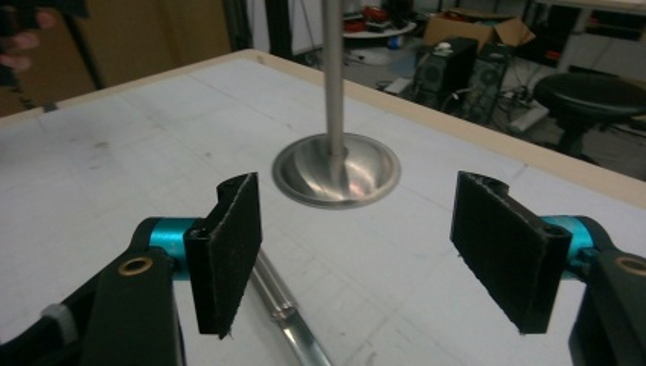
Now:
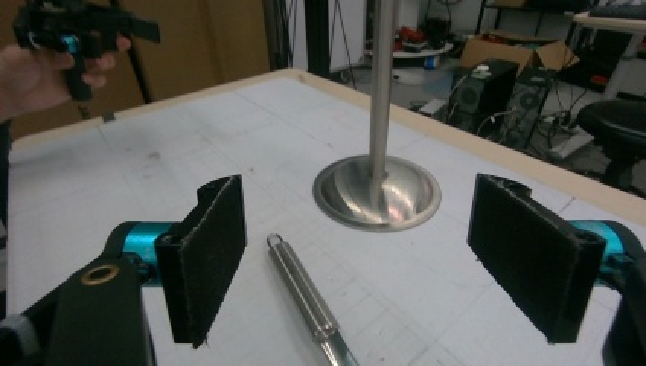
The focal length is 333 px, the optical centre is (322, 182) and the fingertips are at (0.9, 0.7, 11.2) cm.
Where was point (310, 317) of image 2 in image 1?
[268, 298]
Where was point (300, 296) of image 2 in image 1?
[259, 278]
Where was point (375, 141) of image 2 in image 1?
[331, 117]
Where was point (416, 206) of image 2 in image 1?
[377, 181]
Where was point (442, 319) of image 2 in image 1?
[401, 290]
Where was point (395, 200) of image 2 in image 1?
[356, 177]
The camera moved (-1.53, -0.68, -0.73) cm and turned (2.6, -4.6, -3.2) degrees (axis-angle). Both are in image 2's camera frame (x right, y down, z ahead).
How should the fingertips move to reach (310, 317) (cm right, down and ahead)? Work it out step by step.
Match in image 1: (268, 298)
Lens distortion: small
Corrected for the turn = (268, 298) rotated by (-2.6, 4.6, 3.2) degrees = (288, 311)
Disparity in x = 288 − 310 = -22 px
Pixels from centre = 288 − 322 = -34 px
Depth = (focal length × move right − pixels from centre × move ahead) ÷ disparity = (333 × (-1.53) − (-34) × (-0.73)) ÷ (-22) = (-509.49 − 24.82) ÷ (-22) = -534.31 ÷ (-22) = 24.3 cm
Right of the camera = (x − centre x) × depth ÷ focal length = (310 − 322) × 24.3 ÷ 333 = -0.9 cm
Down from the camera = (y − centre y) × depth ÷ focal length = (317 − 182) × 24.3 ÷ 333 = 9.9 cm
From the fingertips = (right, down, depth) − fingertips = (-0.9, 9.9, 24.3) − (0.9, 0.7, 11.2) = (-1.8, 9.2, 13.1) cm
Between the fingers? no
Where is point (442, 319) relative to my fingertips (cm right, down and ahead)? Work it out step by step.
Match in image 1: (401, 290)
Lens distortion: small
Corrected for the turn = (401, 290) rotated by (-2.6, 4.6, 3.2) degrees = (425, 315)
Disparity in x = 425 − 442 = -17 px
Pixels from centre = 425 − 322 = 103 px
Depth = (focal length × move right − pixels from centre × move ahead) ÷ disparity = (333 × (-1.53) − 103 × (-0.73)) ÷ (-17) = (-509.49 − (-75.19)) ÷ (-17) = -434.3 ÷ (-17) = 25.5 cm
Right of the camera ≈ 9.3 cm
Down from the camera ≈ 10.6 cm
From the fingertips = (right, down, depth) − fingertips = (9.3, 10.6, 25.5) − (0.9, 0.7, 11.2) = (8.4, 9.9, 14.3) cm
Between the fingers? no
